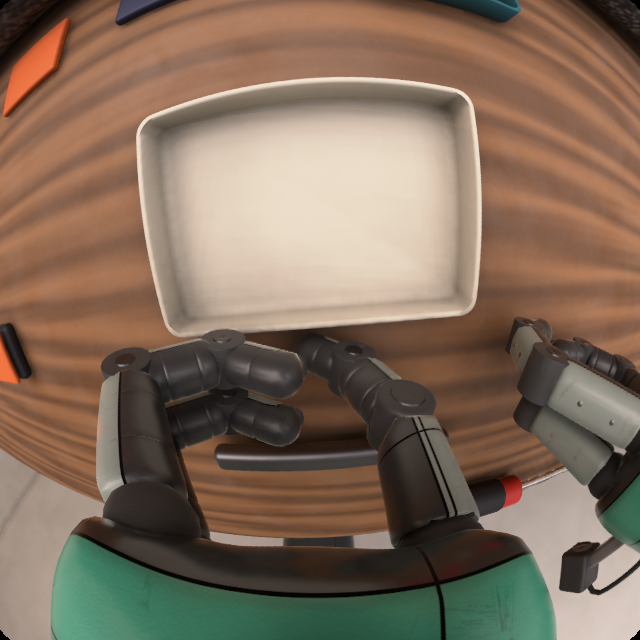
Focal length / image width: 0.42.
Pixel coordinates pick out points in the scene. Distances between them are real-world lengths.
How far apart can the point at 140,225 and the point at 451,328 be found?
0.17m

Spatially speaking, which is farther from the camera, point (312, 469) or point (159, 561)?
point (312, 469)

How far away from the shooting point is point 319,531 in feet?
0.74

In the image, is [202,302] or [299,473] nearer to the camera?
[202,302]

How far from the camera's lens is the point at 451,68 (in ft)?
0.26

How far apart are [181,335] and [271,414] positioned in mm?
55

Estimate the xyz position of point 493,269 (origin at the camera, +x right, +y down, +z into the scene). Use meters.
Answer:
(0.093, -0.027, 0.121)

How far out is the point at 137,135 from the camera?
2.91 inches

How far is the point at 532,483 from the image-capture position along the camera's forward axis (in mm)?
185

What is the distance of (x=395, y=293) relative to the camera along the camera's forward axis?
12.3 cm

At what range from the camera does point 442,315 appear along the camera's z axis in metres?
0.11

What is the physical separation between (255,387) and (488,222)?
13.1 cm

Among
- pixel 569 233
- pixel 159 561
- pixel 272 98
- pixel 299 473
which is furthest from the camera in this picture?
pixel 299 473

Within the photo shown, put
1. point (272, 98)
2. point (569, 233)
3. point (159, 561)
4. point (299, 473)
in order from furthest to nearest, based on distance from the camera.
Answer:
point (299, 473), point (569, 233), point (272, 98), point (159, 561)

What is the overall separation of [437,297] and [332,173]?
0.07 m

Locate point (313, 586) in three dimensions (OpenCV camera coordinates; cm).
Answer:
(-0.1, 3.0, 2.0)

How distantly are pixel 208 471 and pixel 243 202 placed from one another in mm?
196

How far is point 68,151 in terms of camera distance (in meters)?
0.09

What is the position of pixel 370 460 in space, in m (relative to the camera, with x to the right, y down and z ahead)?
(0.030, 0.084, 0.144)

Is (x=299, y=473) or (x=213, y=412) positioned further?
(x=299, y=473)

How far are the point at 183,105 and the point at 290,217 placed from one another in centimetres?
6.8

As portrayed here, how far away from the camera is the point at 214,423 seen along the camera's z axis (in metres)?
0.09

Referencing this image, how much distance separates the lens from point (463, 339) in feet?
0.45
